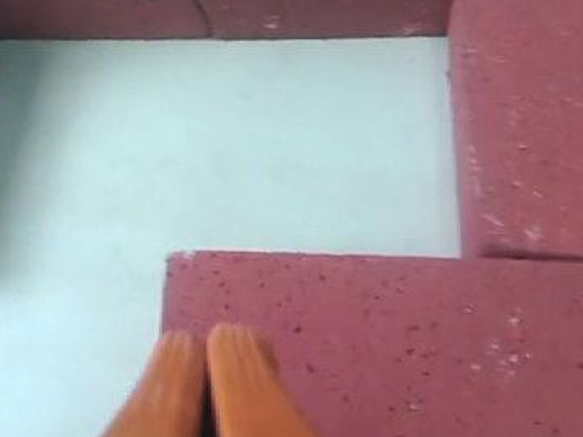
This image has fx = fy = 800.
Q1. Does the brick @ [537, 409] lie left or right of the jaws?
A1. right

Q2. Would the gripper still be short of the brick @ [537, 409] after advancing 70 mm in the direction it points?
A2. Yes.

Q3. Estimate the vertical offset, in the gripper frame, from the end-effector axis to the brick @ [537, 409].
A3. 92 mm down.

